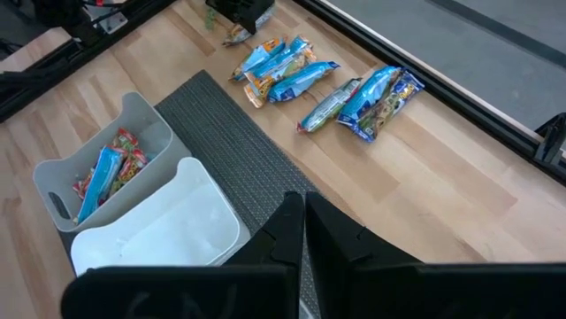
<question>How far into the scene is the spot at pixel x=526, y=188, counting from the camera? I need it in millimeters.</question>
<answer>Approx. 363mm.</answer>
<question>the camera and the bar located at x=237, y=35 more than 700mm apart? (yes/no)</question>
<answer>No.</answer>
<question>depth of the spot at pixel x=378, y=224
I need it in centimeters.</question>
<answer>Approx. 38.0cm.</answer>
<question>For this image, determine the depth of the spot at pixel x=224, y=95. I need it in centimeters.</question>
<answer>Approx. 51.3cm.</answer>
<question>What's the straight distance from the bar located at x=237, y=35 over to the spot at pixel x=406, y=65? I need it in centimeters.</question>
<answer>Approx. 30.8cm.</answer>
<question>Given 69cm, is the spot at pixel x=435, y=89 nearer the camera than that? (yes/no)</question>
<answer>Yes.</answer>
